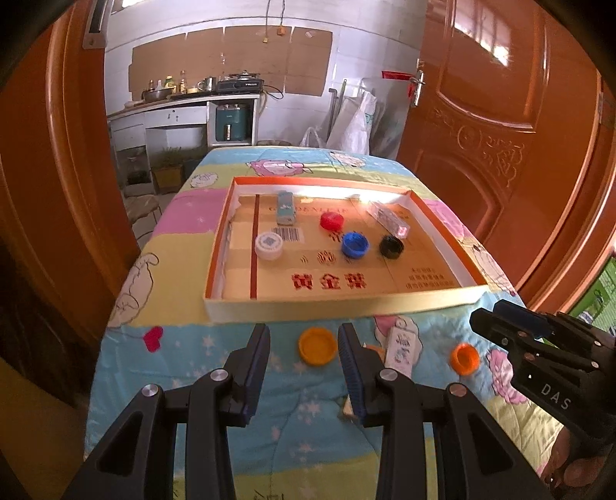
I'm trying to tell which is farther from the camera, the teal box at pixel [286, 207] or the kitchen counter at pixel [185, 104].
the kitchen counter
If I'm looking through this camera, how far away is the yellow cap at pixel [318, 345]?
~180 mm
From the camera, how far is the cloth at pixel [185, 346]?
~167 mm
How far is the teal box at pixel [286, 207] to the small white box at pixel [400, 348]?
~216 mm
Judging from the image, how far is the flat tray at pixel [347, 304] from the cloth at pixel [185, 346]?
~137 mm
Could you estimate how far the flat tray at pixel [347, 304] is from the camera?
~189 mm
